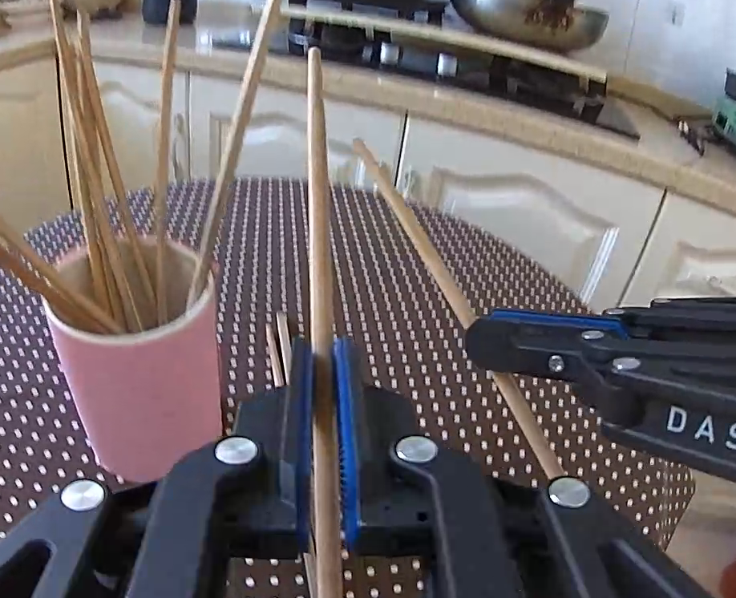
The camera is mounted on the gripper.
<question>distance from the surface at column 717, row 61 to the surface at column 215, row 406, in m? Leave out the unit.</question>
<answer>1.299</answer>
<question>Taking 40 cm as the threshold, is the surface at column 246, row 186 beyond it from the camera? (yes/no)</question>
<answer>Yes.</answer>
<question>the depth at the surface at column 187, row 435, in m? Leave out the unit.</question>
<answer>0.248</answer>
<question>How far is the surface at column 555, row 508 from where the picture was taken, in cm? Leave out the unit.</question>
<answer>7.1</answer>
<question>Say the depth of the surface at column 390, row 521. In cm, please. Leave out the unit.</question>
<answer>7.3</answer>
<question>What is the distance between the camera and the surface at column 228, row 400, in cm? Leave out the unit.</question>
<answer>32.8</answer>
